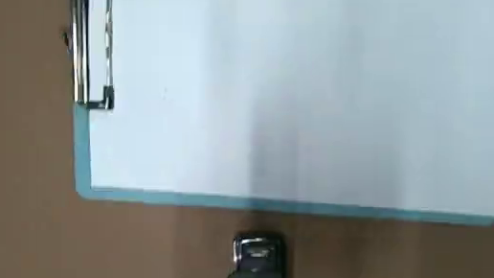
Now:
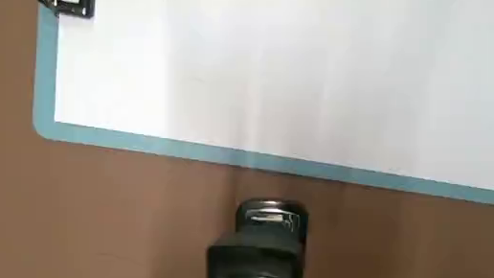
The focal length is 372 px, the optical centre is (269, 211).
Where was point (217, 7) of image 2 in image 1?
[207, 91]
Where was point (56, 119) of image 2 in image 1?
[92, 184]
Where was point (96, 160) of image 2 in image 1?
[126, 214]
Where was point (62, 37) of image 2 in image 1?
[92, 126]
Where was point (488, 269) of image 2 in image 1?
[439, 272]
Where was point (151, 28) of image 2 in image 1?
[159, 112]
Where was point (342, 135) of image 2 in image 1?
[313, 180]
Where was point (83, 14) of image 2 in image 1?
[106, 108]
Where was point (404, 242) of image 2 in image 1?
[369, 256]
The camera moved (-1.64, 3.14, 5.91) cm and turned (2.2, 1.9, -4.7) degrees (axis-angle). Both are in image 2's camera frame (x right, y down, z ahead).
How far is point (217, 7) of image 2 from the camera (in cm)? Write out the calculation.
In image 1: (207, 91)
Lens distortion: small
With the camera's turn undone = (207, 91) rotated by (-2.2, -1.9, 4.7) degrees = (204, 101)
Disparity in y = 101 - 7 = 94 px
Pixels from centre = 101 - 211 = -110 px
Depth = (focal length · move down - pixels from centre · move ahead) / disparity = (372 · 3.14 - (-110) · 5.91) / 94 = (1168.08 - (-650.1)) / 94 = 1818.18 / 94 = 19.3 cm
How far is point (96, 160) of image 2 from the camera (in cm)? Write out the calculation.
In image 1: (126, 214)
Lens distortion: small
With the camera's turn undone = (126, 214) rotated by (-2.2, -1.9, 4.7) degrees = (111, 216)
Disparity in y = 216 - 160 = 56 px
Pixels from centre = 216 - 211 = 5 px
Depth = (focal length · move down - pixels from centre · move ahead) / disparity = (372 · 3.14 - 5 · 5.91) / 56 = (1168.08 - 29.55) / 56 = 1138.53 / 56 = 20.3 cm
